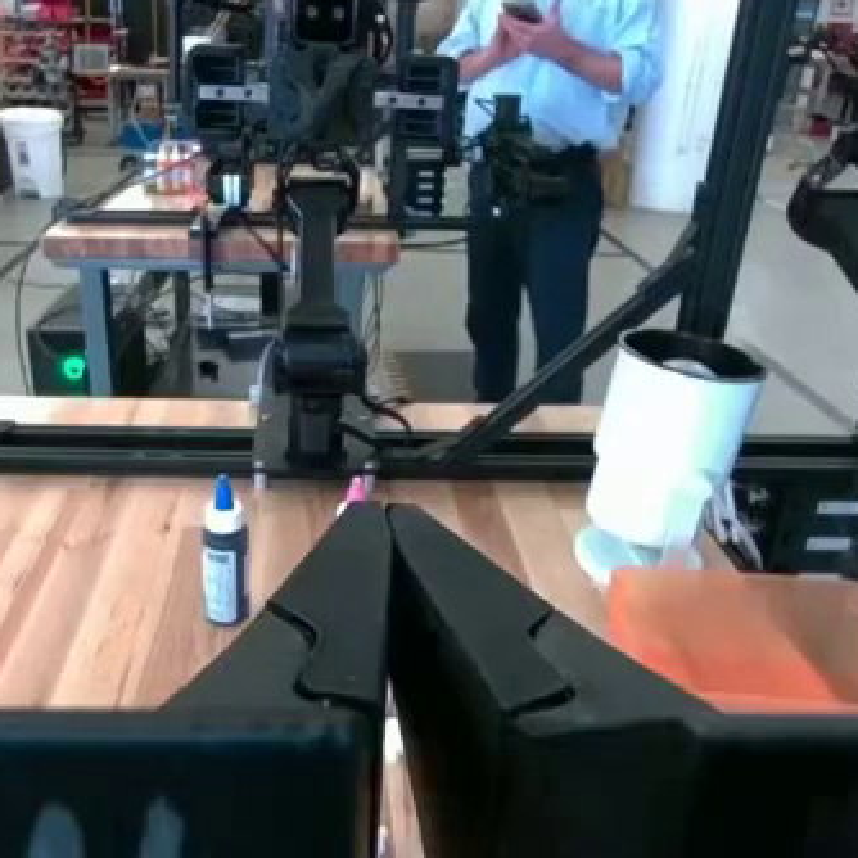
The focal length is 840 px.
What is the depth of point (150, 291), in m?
2.348
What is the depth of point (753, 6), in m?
0.671
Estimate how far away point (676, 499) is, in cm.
62.2
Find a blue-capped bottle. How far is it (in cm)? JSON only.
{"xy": [224, 515], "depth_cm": 60.0}
